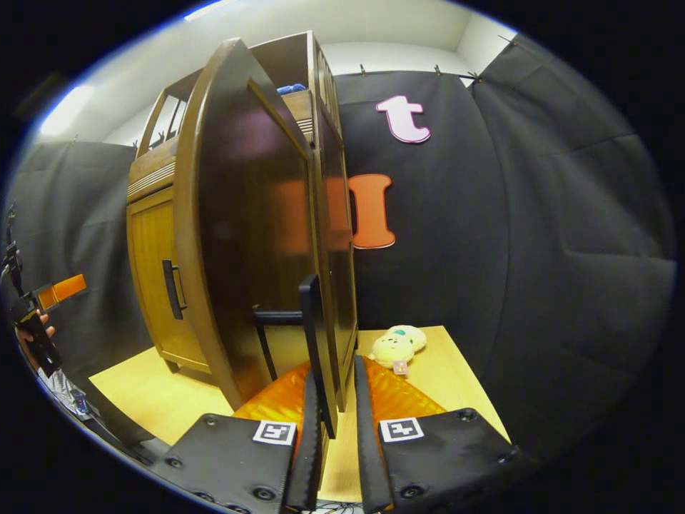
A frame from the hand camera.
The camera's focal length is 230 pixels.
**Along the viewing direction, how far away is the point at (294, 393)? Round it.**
Somewhere near 0.09 m.

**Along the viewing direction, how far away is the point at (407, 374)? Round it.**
Somewhere near 0.55 m.

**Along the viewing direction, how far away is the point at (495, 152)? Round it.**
Somewhere near 0.77 m.

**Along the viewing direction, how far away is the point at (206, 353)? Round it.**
Somewhere near 0.10 m.

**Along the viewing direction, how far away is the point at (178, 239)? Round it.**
Somewhere near 0.09 m.

